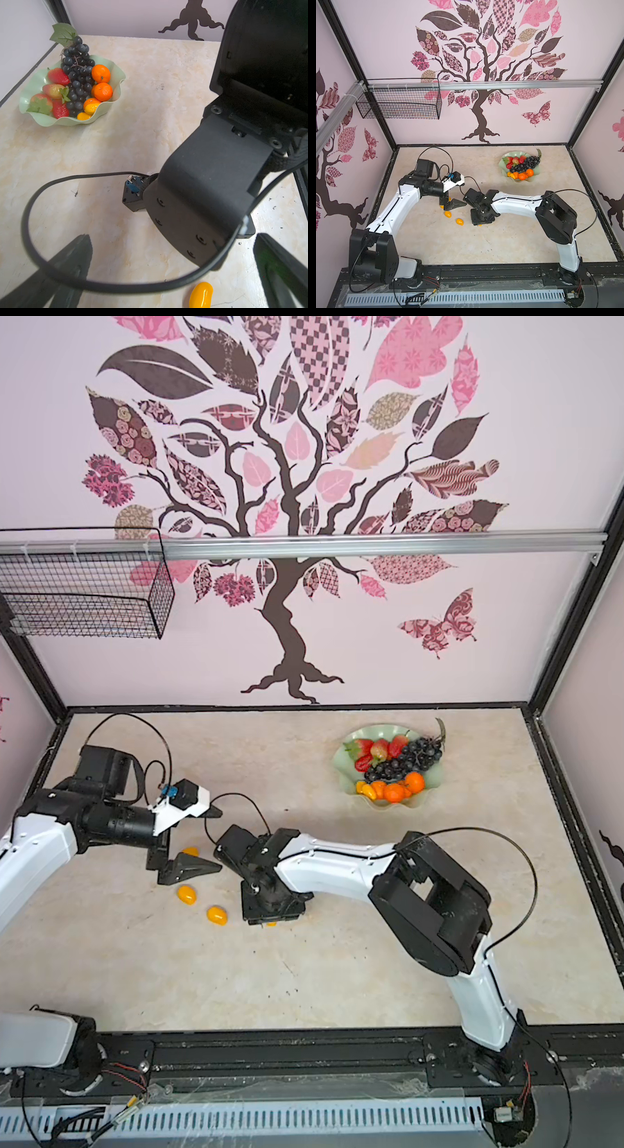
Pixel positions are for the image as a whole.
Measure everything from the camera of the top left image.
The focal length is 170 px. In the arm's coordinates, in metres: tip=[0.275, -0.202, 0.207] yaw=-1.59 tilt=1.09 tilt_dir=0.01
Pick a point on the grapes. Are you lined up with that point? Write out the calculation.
Grapes: at (77, 77)
Going straight down, the gripper lands at: (177, 266)
Gap right in the picture ≈ -0.228 m
Gap up in the picture ≈ 0.361 m
Picture right, in the arm's axes = (cos(yaw), sin(yaw)) = (cos(-1.59), sin(-1.59)) = (-0.019, -1.000)
Picture up, in the arm's axes = (-sin(yaw), cos(yaw)) = (1.000, -0.019)
Move = gap right * picture right + gap up * picture up = -0.228 * (-0.019, -1.000) + 0.361 * (1.000, -0.019) = (0.365, 0.221) m
Target = tip + move = (0.275, -0.202) + (0.365, 0.221) = (0.640, 0.019) m
Distance to move = sqrt(0.365^2 + 0.221^2) = 0.427 m
Lined up (within 0.02 m)? 0.427 >= 0.02, so no
